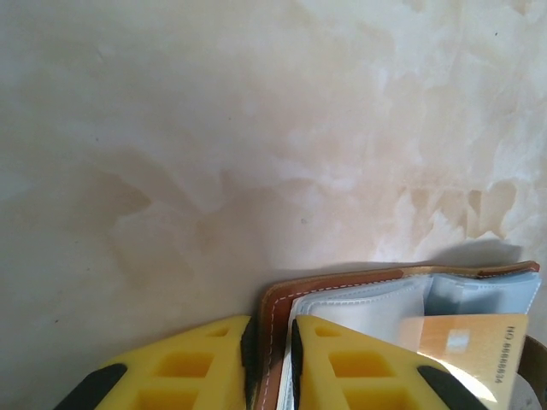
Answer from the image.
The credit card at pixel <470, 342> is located 8 centimeters from the end effector's fingertips.
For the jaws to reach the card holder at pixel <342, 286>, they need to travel 2 centimeters right, 1 centimeter up and 1 centimeter forward.
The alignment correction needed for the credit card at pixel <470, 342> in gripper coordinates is 7 centimeters right and 3 centimeters down.
